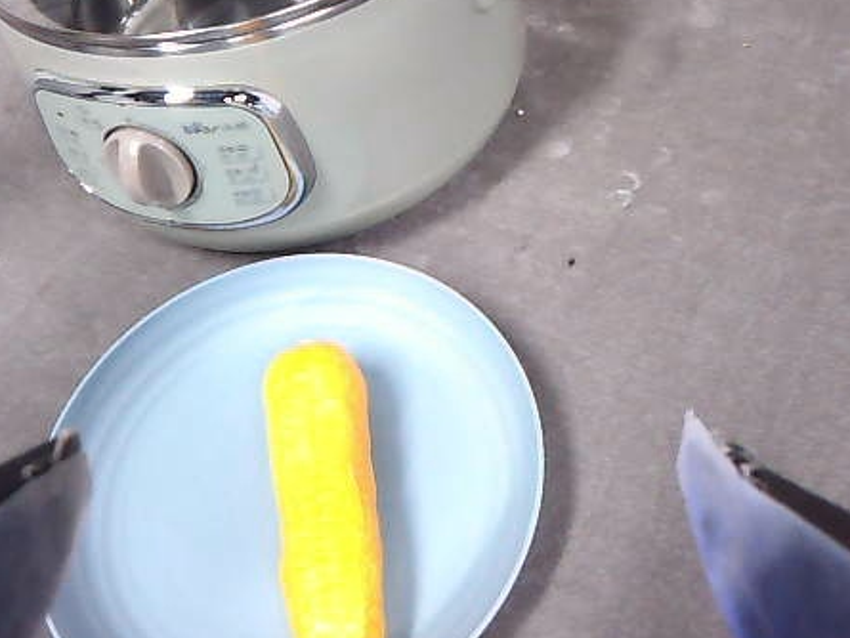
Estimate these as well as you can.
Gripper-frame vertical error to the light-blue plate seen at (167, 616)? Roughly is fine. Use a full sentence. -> The gripper's vertical error to the light-blue plate, expressed in its own frame, is 16 cm down.
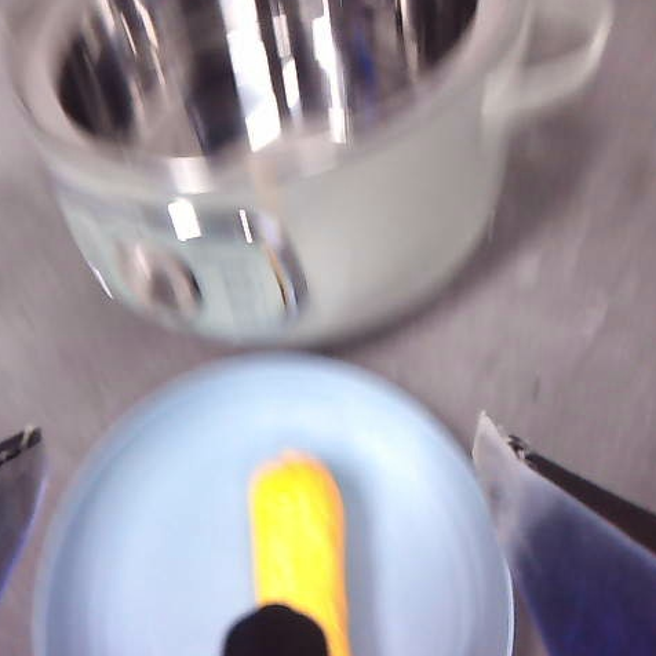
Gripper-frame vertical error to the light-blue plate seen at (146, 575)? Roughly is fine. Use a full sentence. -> The gripper's vertical error to the light-blue plate, expressed in its own frame, is 14 cm down.
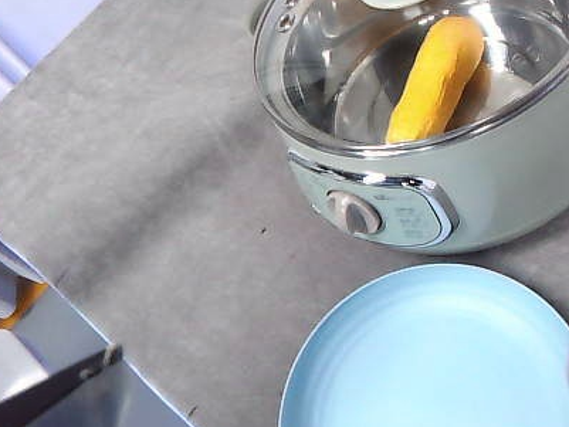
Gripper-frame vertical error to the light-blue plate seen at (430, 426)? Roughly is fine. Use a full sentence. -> The gripper's vertical error to the light-blue plate, expressed in its own frame, is 19 cm down.
